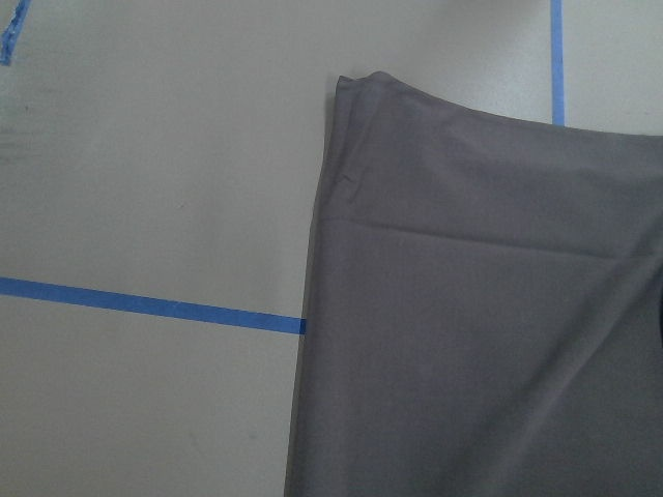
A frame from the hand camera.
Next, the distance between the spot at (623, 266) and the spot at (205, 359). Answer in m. 0.297 m.
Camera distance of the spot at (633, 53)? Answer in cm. 40.2 cm.
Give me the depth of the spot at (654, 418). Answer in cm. 32.0 cm.
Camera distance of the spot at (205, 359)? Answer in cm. 28.9 cm.
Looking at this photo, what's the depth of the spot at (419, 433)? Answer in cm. 29.5 cm.
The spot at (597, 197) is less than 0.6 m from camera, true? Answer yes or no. Yes.
